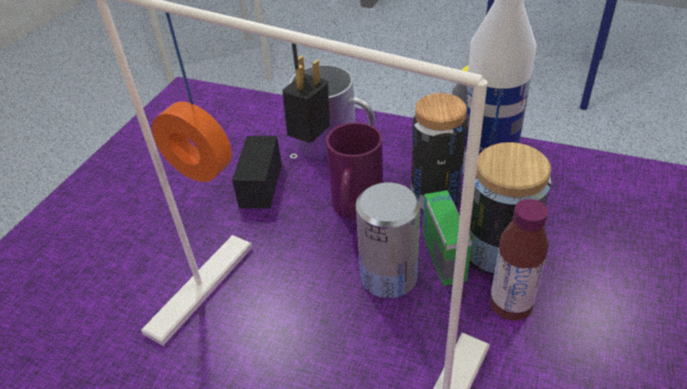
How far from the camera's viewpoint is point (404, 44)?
2615 millimetres

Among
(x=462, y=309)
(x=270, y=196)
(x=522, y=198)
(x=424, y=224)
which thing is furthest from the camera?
(x=270, y=196)

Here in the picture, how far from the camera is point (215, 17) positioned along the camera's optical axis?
0.402m

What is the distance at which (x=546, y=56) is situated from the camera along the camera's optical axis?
2.476m

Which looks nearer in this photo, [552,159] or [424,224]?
[424,224]

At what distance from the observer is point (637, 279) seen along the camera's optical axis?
672 millimetres

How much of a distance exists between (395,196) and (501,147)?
0.129m

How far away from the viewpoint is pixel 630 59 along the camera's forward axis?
2.420m

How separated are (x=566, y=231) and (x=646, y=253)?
9.0cm

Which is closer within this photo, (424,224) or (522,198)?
(522,198)

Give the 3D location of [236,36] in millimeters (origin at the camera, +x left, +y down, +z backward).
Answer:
(497, -730, -2763)

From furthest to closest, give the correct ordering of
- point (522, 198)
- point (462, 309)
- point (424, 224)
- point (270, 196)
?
point (270, 196) → point (424, 224) → point (462, 309) → point (522, 198)

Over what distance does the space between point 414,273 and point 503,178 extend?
0.475 feet

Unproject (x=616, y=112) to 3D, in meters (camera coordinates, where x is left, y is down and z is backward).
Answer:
(-0.989, -0.298, -2.163)

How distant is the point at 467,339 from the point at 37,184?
6.132ft

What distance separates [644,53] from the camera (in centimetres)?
245.0

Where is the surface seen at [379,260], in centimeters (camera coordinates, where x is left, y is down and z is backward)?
(-3.8, 6.9, -62.7)

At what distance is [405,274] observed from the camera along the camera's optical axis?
64.6 centimetres

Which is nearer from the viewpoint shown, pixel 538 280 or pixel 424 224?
pixel 538 280

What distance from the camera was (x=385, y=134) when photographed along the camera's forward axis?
89.8 centimetres

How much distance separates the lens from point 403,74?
7.987ft

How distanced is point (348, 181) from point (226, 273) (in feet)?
0.594

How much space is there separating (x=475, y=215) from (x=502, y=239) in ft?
0.208
